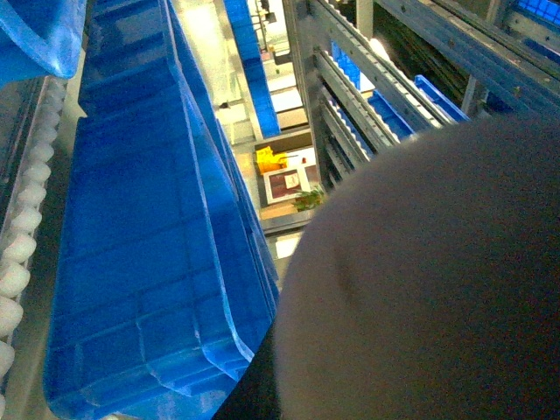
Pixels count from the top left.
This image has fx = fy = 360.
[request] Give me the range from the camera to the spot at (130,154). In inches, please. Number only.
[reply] 18.6
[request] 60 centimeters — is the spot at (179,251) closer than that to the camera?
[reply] yes
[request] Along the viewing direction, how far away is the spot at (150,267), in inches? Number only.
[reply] 13.7
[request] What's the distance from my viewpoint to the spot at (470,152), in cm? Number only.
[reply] 6.9
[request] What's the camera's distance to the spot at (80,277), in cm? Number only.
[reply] 35.2
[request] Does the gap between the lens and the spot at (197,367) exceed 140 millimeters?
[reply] yes
